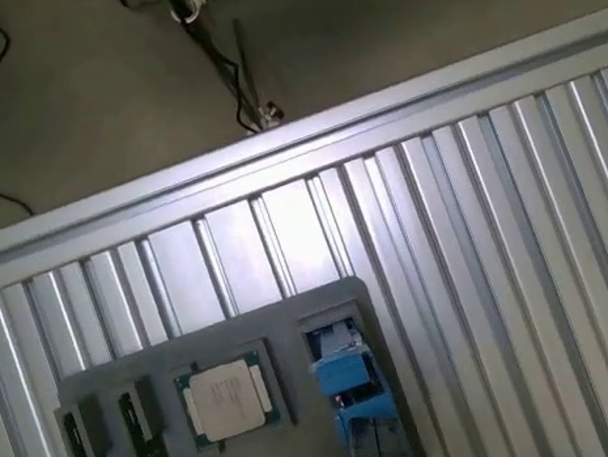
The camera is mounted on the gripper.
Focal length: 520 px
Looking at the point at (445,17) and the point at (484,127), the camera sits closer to the point at (484,127).
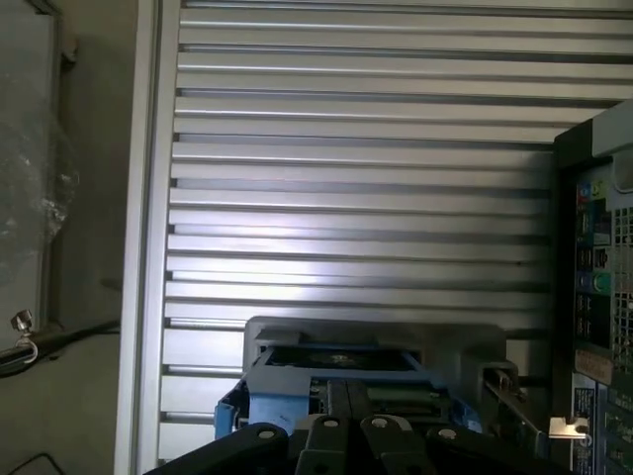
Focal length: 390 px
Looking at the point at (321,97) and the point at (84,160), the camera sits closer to the point at (321,97).
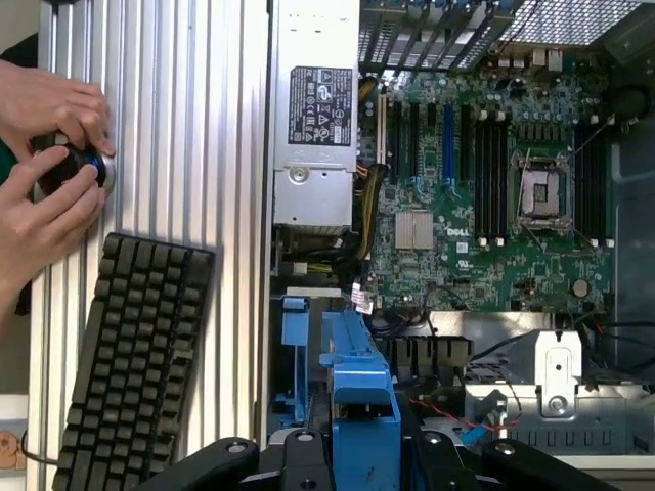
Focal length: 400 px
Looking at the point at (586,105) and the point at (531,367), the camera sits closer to the point at (531,367).
